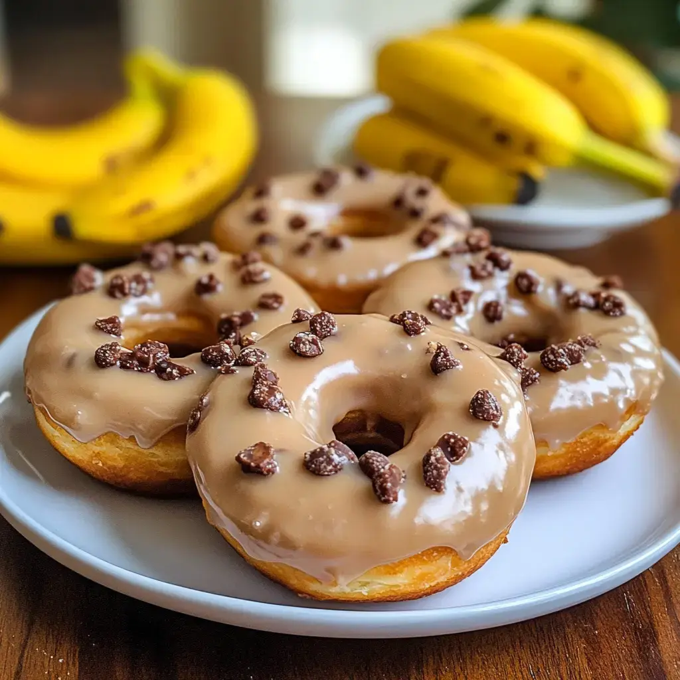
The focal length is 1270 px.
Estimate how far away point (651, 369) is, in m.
0.335
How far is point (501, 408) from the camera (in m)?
0.306
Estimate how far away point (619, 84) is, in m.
0.465
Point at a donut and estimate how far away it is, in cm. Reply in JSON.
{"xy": [364, 456], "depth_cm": 29.6}
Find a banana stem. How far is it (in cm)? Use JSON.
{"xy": [625, 162], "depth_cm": 44.5}
